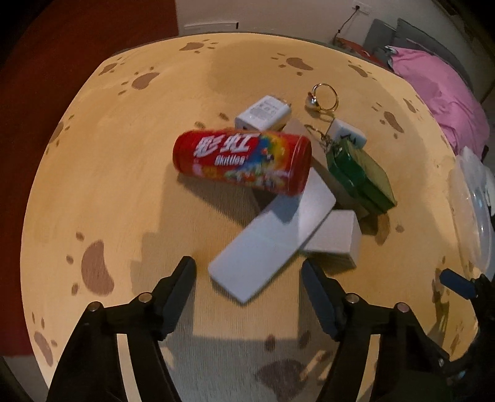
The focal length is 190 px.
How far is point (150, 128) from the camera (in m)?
0.164
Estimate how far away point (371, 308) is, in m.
0.067
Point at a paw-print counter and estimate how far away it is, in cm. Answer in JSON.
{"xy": [108, 185], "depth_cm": 14.1}
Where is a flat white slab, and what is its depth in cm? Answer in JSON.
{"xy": [272, 244], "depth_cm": 11.8}
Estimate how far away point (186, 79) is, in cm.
19.2
